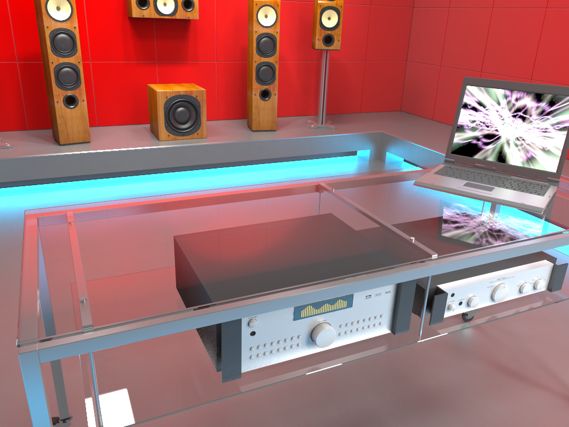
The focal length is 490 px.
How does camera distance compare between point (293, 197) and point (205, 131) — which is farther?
point (205, 131)

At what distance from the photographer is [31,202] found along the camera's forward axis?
307cm

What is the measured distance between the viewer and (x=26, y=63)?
360 centimetres

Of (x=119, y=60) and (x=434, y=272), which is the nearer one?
(x=434, y=272)

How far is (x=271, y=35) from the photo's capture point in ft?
12.3

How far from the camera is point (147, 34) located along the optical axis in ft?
12.7

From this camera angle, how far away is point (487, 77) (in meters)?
4.09

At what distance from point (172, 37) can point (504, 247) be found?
3.52m

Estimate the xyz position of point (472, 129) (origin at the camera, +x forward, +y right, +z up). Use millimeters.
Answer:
(1555, 592, 264)

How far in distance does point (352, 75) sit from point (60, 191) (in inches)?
113

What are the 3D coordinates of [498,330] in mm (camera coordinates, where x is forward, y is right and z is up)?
(1966, 852, -467)

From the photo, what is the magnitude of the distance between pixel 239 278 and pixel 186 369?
24cm

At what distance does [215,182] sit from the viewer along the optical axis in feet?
11.7

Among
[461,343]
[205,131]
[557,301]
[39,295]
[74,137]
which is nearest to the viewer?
[39,295]

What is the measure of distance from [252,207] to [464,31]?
377cm

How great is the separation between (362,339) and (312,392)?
634 mm

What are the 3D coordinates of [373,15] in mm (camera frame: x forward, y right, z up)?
(4642, 835, 1861)

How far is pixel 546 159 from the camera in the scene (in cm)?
144

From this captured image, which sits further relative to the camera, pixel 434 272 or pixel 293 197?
pixel 293 197

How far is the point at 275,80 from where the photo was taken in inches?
153

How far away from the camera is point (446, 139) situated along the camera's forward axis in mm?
3982

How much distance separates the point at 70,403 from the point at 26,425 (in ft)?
0.42

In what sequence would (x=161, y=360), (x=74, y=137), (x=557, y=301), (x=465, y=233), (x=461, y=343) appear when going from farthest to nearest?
(x=74, y=137)
(x=461, y=343)
(x=557, y=301)
(x=465, y=233)
(x=161, y=360)
